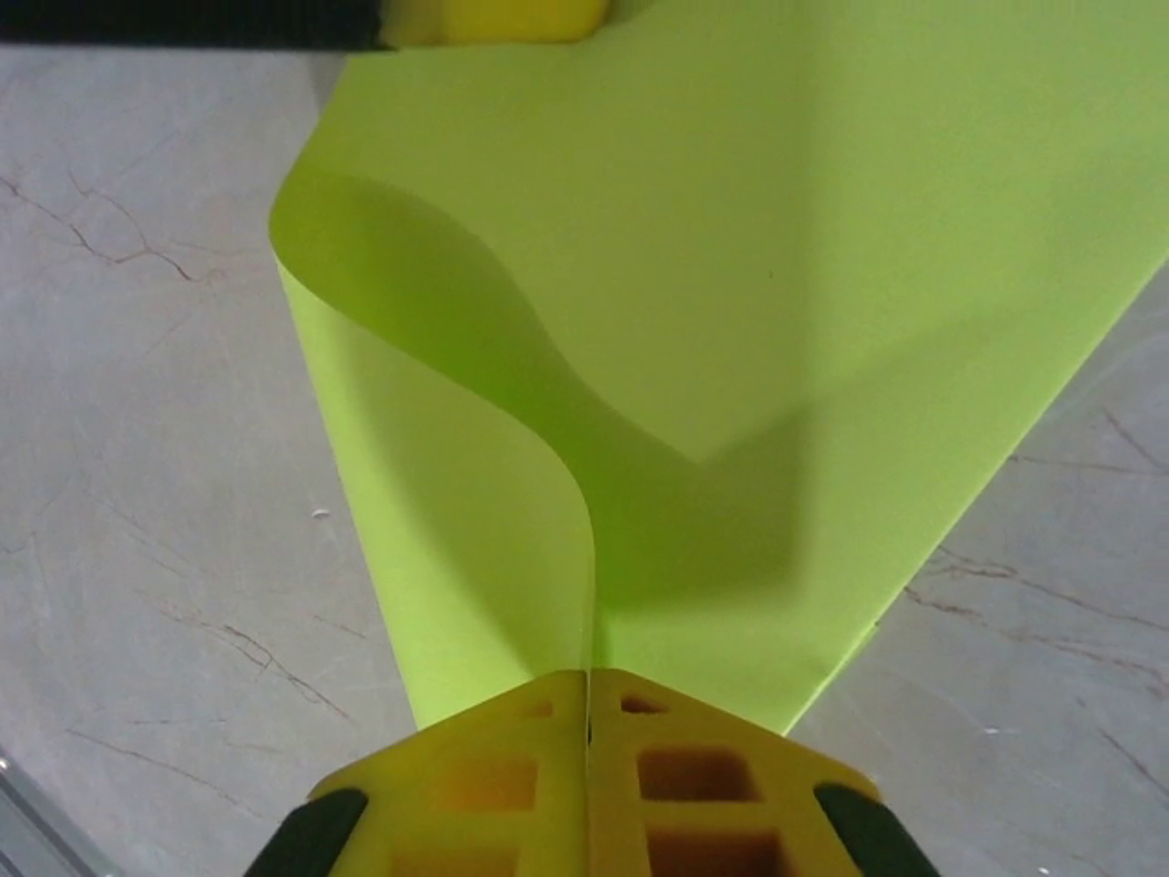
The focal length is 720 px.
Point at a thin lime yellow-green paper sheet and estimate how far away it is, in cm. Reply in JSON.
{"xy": [687, 306], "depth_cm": 8.3}
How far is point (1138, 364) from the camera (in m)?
0.067
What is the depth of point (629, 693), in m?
0.083
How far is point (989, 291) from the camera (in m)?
0.069
